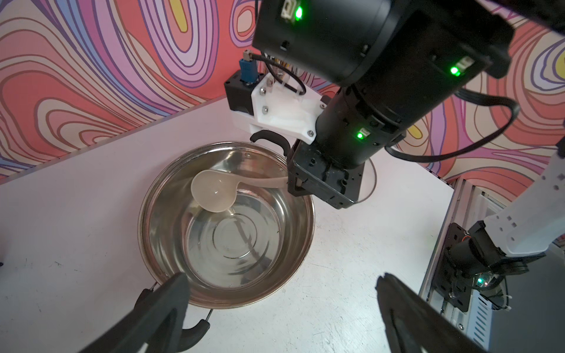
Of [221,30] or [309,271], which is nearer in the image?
[309,271]

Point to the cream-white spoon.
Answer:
[214, 192]

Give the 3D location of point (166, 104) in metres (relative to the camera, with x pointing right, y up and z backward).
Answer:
(-0.333, 0.183, -0.563)

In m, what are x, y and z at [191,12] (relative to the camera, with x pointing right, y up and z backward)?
(-0.225, 0.368, -0.481)

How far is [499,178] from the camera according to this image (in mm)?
571

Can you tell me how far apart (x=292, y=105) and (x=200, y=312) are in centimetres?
33.2

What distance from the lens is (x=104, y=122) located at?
1.549ft

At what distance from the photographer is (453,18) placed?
96 mm

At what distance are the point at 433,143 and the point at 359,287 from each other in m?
0.521

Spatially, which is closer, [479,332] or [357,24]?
[357,24]

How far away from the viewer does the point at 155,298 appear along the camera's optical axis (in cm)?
7.5

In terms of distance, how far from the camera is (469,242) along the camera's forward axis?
393 millimetres

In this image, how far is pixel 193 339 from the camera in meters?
0.210

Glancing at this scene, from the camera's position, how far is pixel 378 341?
13.41 inches

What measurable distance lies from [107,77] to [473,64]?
59.9cm

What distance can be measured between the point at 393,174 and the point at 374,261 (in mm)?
271

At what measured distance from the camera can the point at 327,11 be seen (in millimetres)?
89

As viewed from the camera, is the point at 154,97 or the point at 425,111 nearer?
the point at 425,111
